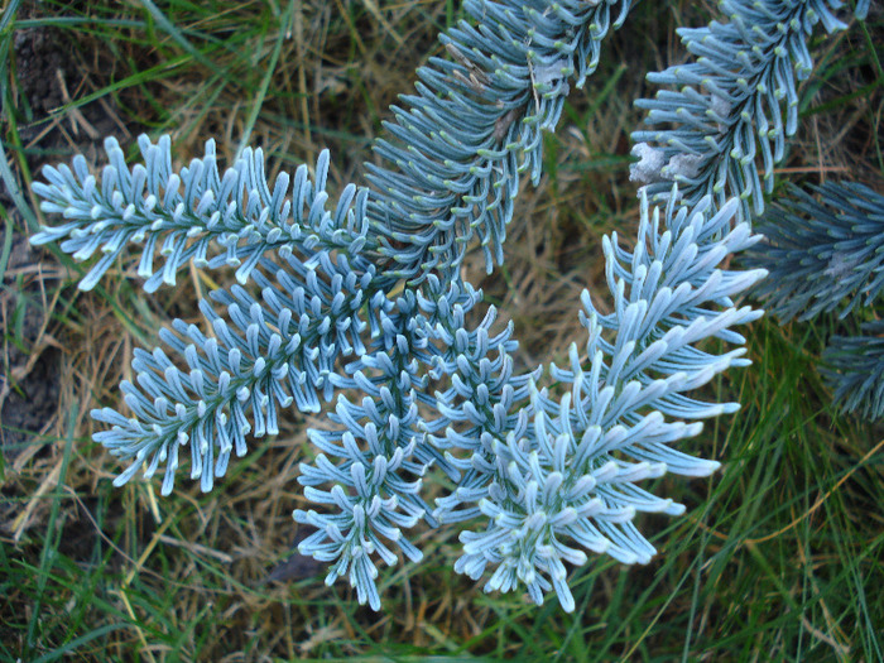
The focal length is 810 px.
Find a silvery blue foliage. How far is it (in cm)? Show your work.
Position in the image: (611, 412)
Edges: (501, 590), (736, 203)
Size in pixels = sqrt((736 - 501)**2 + (590 - 203)**2) = 453 px
True size ~ 12.0 cm
Distance = focal length * true size / size in pixels = 810 * 12.0 / 453 = 21.5 cm
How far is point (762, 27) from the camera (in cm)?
23.5
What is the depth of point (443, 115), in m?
0.261
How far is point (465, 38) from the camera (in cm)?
25.7
